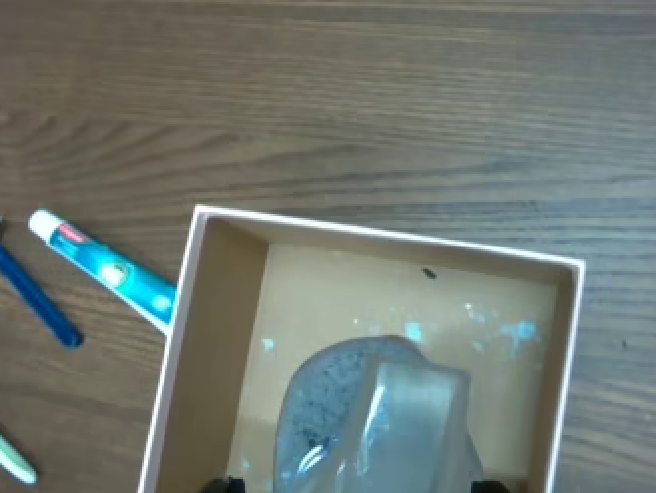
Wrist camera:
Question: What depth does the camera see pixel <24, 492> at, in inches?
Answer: 17.3 in or so.

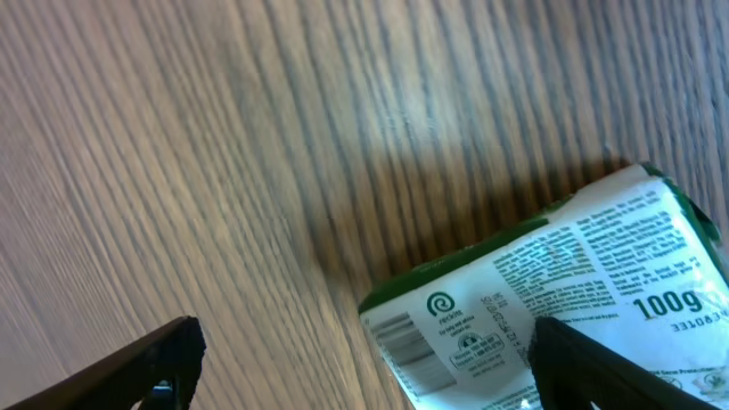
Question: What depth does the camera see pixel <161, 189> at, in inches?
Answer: 6.2 in or so.

